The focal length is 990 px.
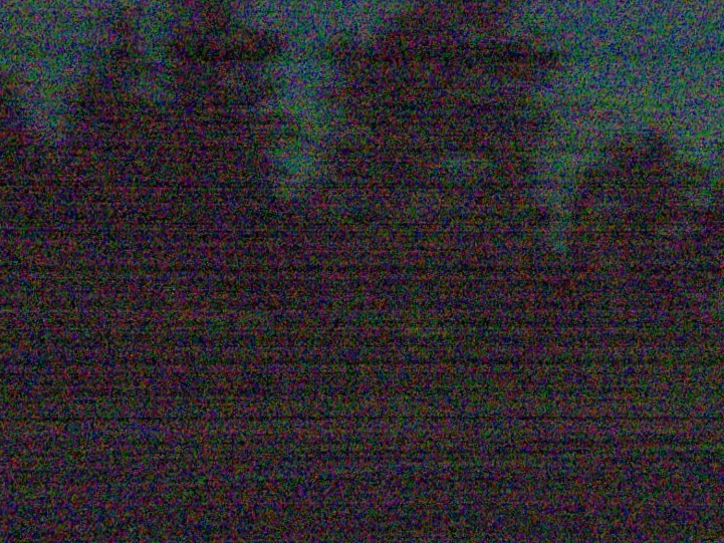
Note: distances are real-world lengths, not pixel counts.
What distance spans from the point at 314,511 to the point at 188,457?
106 inches

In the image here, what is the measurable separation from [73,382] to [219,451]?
1493 mm

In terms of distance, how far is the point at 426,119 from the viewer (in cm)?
5840

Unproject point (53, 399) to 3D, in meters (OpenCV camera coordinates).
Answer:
(-2.81, 1.15, 9.33)

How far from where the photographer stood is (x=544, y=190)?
60138 millimetres

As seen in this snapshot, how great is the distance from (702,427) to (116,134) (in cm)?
4479

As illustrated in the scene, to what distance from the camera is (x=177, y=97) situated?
2397 inches

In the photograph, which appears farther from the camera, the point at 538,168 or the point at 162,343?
the point at 538,168

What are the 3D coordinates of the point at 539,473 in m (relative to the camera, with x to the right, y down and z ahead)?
(1.65, 1.79, 8.98)

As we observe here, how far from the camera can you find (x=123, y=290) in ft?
102

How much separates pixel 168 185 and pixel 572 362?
39827 millimetres

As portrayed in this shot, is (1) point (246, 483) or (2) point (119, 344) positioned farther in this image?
(2) point (119, 344)

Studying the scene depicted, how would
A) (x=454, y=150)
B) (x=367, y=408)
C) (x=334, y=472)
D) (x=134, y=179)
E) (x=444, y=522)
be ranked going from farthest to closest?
(x=454, y=150), (x=134, y=179), (x=367, y=408), (x=334, y=472), (x=444, y=522)

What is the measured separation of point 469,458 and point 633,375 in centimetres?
342

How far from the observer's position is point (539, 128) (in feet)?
203

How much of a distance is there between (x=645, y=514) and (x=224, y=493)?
10.7ft

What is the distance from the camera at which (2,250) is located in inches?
1214

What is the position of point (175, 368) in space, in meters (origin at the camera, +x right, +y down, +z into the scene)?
(-1.83, 0.93, 9.97)

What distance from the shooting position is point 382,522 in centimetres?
692

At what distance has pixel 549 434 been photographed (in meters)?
11.5

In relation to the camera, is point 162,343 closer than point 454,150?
Yes

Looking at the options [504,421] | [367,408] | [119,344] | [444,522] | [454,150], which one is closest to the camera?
[444,522]

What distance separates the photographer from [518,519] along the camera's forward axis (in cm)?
699
